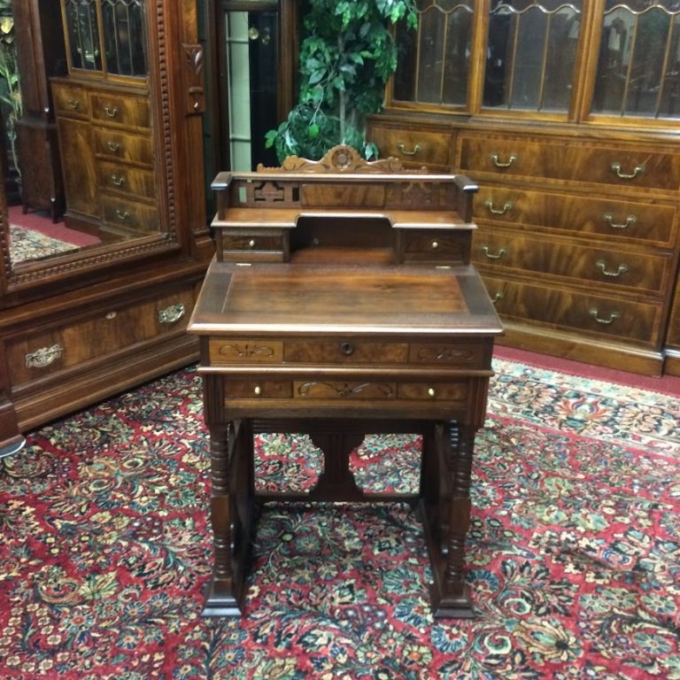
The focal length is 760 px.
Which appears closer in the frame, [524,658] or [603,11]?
[524,658]

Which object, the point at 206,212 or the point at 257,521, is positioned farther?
the point at 206,212

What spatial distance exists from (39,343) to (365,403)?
1.69 m

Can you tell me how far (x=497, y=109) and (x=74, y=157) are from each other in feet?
6.83

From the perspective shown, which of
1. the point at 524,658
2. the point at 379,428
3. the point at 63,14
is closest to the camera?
the point at 524,658

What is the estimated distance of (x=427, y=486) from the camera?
255 centimetres

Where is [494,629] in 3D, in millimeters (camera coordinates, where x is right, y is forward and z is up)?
(424, 2094, -793)

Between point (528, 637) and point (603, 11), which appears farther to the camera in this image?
point (603, 11)

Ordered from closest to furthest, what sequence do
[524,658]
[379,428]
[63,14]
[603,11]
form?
[524,658]
[379,428]
[63,14]
[603,11]

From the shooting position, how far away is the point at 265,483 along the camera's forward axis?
9.12 ft

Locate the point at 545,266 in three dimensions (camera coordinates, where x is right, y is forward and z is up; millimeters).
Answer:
(1050, 3895, 377)

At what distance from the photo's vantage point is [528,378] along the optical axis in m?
3.66

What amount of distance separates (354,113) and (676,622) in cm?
299

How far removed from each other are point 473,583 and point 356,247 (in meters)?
1.06

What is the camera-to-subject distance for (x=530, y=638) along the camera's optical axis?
2062 mm

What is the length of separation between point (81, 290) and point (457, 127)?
2.03m

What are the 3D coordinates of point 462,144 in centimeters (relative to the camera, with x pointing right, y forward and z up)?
(63, 393, 100)

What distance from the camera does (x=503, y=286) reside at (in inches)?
159

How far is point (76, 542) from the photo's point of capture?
7.98 ft

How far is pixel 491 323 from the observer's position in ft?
6.03

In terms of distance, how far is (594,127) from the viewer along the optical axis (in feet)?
11.9

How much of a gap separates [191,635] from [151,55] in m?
2.37

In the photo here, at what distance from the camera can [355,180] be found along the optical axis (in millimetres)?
2275
